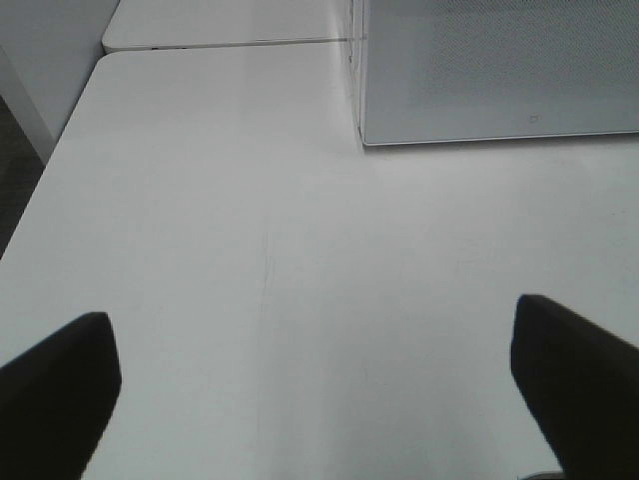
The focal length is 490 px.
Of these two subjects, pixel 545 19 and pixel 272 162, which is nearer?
pixel 545 19

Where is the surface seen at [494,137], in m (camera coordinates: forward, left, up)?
(0.534, -0.191, 0.087)

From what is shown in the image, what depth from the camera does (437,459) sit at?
337 millimetres

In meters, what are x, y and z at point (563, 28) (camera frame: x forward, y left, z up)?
(0.440, -0.217, 0.168)

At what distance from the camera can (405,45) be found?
1.440 feet

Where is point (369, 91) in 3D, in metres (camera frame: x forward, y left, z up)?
(0.483, -0.051, 0.124)

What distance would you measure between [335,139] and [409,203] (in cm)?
12.5

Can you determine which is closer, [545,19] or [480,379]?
[480,379]

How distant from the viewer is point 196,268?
17.78 inches

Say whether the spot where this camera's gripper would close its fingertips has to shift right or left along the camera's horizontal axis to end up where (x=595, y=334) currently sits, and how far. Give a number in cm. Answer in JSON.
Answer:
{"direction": "right", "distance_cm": 5.4}

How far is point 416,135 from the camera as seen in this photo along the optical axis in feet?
1.720

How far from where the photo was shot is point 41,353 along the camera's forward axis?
9.6cm

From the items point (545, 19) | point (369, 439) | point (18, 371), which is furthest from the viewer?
point (545, 19)

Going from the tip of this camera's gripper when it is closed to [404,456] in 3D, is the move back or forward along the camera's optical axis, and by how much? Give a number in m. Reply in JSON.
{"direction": "forward", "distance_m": 0.219}

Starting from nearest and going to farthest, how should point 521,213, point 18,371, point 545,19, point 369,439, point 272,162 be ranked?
point 18,371, point 369,439, point 545,19, point 521,213, point 272,162

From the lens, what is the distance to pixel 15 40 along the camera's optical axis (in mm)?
508

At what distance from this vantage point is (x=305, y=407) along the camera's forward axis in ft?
1.195

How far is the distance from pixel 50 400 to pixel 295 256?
365 millimetres

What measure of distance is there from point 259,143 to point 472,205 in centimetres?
24.4

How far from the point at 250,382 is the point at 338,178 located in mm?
233

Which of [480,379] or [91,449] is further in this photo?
[480,379]

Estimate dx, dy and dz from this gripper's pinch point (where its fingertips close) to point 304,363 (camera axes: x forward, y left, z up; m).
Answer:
(0.266, 0.011, -0.082)

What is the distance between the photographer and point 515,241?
0.456m

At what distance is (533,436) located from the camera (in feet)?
1.132

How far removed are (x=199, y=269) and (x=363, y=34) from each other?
261mm

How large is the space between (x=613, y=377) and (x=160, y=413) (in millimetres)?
347

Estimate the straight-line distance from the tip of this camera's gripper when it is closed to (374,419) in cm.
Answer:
26.4
